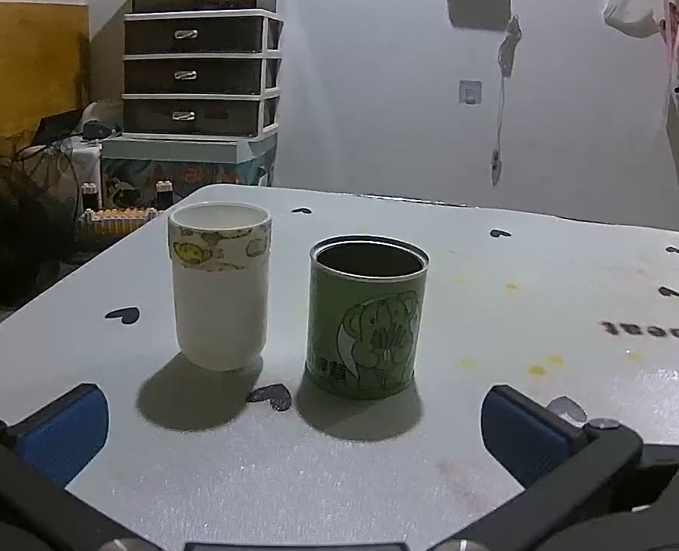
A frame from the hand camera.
Relative to the white cup at (221, 285), how far back does pixel (10, 144) sit (centimetres)? Use a full sentence.
Answer: In this image, pixel (10, 144) is behind the white cup at (221, 285) by roughly 76.0 centimeters.
Given pixel (267, 69) and pixel (197, 380), return the one closer to the camera. Tell me briefly.
Answer: Depth-wise, of pixel (267, 69) and pixel (197, 380), the nearer is pixel (197, 380).
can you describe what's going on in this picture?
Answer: a white cup and a green tin are standing on a pale table decorated with dark hearts, with the gripper's jaws open at the bottom of the view. behind the table there's a stack of dark drawers with white frames and a plain pale wall.
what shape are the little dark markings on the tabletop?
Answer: they're heart-shaped.
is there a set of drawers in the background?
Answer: yes, at the back left.
